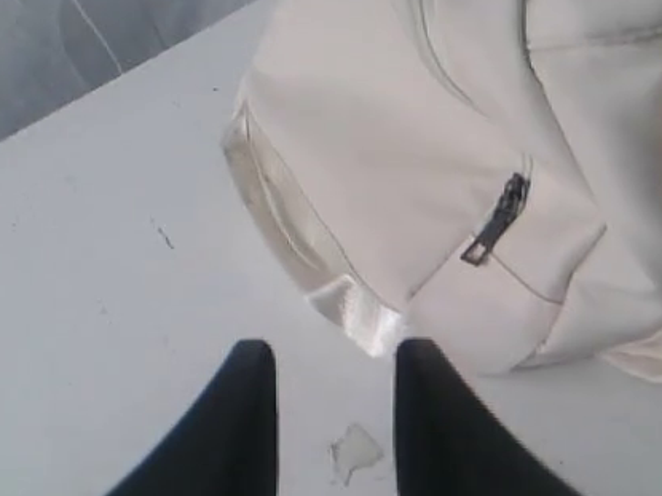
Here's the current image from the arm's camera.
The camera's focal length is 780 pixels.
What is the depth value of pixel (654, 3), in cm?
20.8
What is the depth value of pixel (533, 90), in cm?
23.6
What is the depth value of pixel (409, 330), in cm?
33.9
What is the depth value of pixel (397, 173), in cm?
34.9
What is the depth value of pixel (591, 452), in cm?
30.2
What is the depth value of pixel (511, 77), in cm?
23.9
